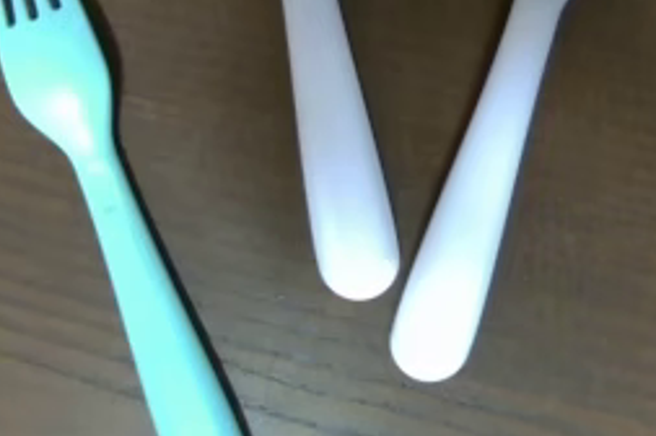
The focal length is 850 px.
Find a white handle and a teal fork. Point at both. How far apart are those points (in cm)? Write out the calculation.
White handle: at (442, 307), depth ≈ 22.8 cm
Teal fork: at (55, 71), depth ≈ 21.3 cm
Gap across the image ≈ 11.6 cm
Depth gap = 22.8 - 21.3 = 1.5 cm
Straight-line distance = √(gap across the image² + depth gap²) = √(11.6² + 1.5²) = 11.7 cm
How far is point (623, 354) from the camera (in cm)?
23.6
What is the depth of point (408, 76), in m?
0.225
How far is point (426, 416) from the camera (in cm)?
23.8
